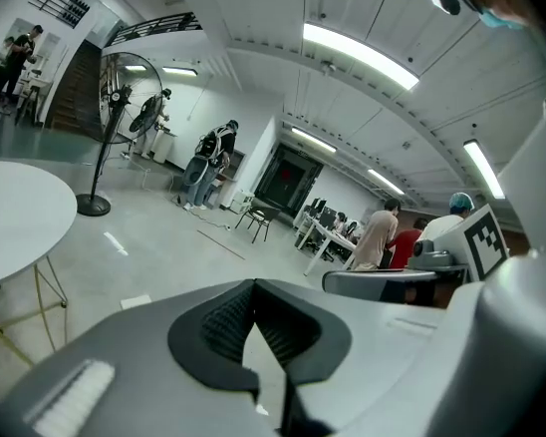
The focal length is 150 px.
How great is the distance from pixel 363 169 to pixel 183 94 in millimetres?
5611

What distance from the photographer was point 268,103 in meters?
2.77

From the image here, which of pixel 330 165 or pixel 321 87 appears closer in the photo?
pixel 321 87

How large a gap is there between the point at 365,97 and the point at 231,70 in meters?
2.42

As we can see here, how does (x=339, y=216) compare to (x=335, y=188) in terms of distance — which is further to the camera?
(x=335, y=188)

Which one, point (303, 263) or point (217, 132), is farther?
point (303, 263)

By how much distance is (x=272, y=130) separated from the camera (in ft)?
10.96

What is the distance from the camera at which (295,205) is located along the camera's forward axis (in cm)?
487.7

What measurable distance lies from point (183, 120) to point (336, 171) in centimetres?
472.6

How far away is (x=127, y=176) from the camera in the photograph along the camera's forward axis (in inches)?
56.06

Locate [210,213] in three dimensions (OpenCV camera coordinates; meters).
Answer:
(-1.138, -0.093, 2.591)

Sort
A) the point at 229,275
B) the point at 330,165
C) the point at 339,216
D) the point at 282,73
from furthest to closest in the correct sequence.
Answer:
the point at 330,165, the point at 339,216, the point at 282,73, the point at 229,275

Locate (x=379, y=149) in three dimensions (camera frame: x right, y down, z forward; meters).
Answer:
(2.493, -1.542, 2.940)

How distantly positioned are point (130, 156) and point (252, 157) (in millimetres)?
2487

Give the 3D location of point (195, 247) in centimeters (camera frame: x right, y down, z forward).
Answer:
(-80.1, 32.0, 143.6)

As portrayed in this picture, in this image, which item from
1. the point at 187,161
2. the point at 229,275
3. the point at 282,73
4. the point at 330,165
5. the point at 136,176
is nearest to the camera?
the point at 229,275

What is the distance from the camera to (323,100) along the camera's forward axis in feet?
7.65

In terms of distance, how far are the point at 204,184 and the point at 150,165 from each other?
1254mm

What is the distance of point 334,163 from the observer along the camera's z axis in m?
4.53

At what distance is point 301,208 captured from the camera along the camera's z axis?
16.018 ft

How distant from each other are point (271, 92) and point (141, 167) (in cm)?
306.4

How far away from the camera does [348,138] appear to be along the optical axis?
3268 mm

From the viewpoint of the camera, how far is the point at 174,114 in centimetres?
279.5
